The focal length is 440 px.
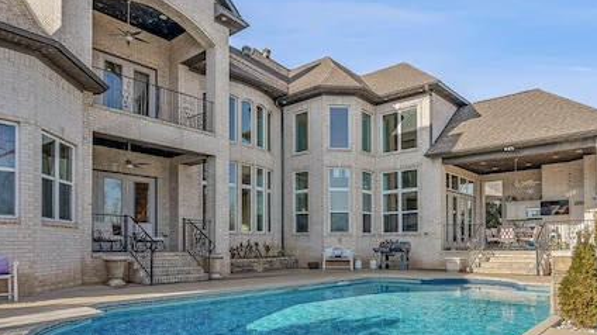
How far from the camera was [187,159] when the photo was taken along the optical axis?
46.5 ft

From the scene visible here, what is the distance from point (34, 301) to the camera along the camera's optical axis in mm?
7860

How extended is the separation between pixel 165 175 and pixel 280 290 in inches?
251

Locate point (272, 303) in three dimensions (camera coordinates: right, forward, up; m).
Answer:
(-0.54, 9.20, -2.88)

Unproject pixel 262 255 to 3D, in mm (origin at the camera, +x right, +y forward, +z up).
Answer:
(-1270, 15872, -3198)

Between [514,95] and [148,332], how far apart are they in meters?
16.5

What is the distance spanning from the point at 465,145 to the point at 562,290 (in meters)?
9.96

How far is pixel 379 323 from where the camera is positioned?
23.1 ft

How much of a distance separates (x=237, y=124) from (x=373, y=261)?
6949 mm

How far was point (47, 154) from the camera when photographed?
9661mm

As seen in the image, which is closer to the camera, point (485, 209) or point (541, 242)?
point (541, 242)

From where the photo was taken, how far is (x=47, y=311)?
6.80m

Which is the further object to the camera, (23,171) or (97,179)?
(97,179)

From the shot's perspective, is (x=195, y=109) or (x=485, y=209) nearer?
(x=195, y=109)

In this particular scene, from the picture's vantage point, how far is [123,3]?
42.8ft

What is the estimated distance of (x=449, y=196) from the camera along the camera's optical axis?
16920 mm

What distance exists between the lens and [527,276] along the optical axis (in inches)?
489

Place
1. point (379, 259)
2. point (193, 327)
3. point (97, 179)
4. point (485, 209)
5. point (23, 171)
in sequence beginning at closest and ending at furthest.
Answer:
point (193, 327), point (23, 171), point (97, 179), point (379, 259), point (485, 209)

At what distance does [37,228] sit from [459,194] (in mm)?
14488

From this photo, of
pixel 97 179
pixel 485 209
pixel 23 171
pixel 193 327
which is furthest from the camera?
pixel 485 209

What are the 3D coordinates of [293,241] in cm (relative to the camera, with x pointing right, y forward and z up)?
(-16, 1685, -286)

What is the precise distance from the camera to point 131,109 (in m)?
14.0

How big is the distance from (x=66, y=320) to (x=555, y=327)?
663 cm
